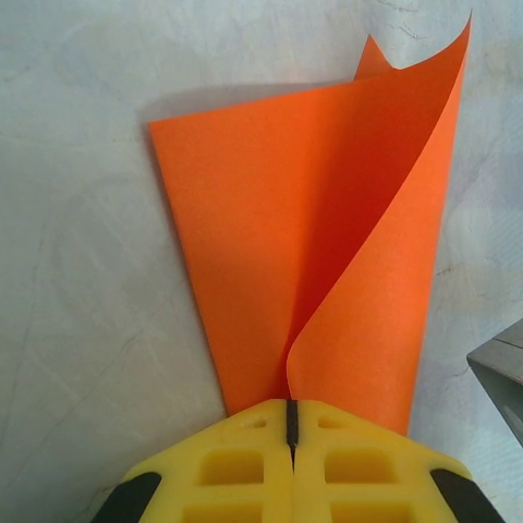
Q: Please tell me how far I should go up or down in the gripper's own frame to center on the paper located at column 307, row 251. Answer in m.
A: Move the gripper 0.036 m up.
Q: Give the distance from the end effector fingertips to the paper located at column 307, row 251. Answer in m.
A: 0.038 m in a straight line.
